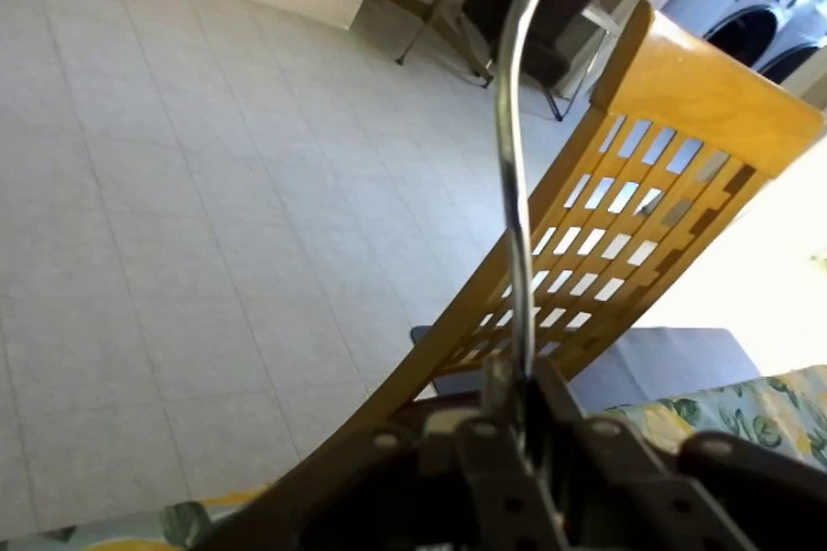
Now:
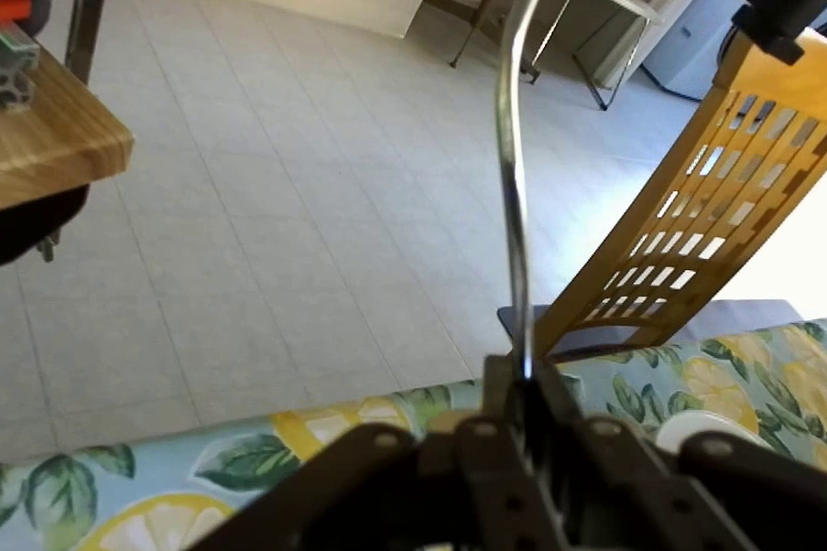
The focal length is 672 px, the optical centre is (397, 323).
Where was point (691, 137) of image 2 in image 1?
[566, 165]
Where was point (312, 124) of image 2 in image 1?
[227, 114]
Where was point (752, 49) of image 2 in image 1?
[633, 67]
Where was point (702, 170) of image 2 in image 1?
[588, 203]
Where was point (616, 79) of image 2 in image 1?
[574, 90]
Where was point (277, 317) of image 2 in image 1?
[146, 328]
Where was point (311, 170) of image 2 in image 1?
[217, 164]
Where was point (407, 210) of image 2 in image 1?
[322, 215]
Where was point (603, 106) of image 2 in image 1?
[559, 117]
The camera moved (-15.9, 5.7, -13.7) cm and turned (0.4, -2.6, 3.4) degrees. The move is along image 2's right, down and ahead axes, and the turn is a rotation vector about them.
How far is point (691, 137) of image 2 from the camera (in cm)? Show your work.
In image 1: (566, 165)
Lens distortion: small
Corrected for the turn = (566, 165) rotated by (-0.4, 2.6, -3.4) degrees = (589, 157)
Disparity in x = 589 - 691 = -102 px
Pixels from centre = 589 - 397 = 192 px
Depth = (focal length × move right - pixels from centre × move ahead) / disparity = (672 × (-15.9) - 192 × (-13.7)) / (-102) = (-10684.8 - (-2630.4)) / (-102) = -8054.4 / (-102) = 79.0 cm
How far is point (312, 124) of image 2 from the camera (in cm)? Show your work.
In image 1: (227, 114)
Lens distortion: small
Corrected for the turn = (227, 114) rotated by (-0.4, 2.6, -3.4) degrees = (248, 131)
Disparity in x = 248 - 312 = -64 px
Pixels from centre = 248 - 397 = -149 px
Depth = (focal length × move right - pixels from centre × move ahead) / disparity = (672 × (-15.9) - (-149) × (-13.7)) / (-64) = (-10684.8 - 2041.3) / (-64) = -12726.1 / (-64) = 198.8 cm
